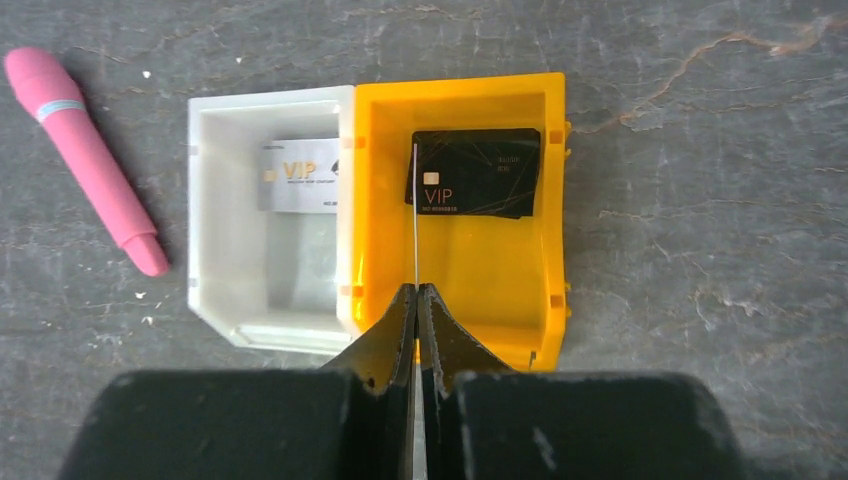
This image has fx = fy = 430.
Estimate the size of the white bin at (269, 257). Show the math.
Physical span ≈ 18.0 cm
Edges: (269, 93), (273, 348)
Span in the image = √((273 - 269)² + (348 - 93)²) = 255 px
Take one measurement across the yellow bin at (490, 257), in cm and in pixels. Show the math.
Physical span ≈ 11.7 cm
Edges: (354, 219), (561, 221)
Span in the image = √((561 - 354)² + (221 - 219)²) = 207 px
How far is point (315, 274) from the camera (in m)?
0.35
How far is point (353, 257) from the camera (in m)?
0.26
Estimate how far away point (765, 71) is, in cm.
27.3
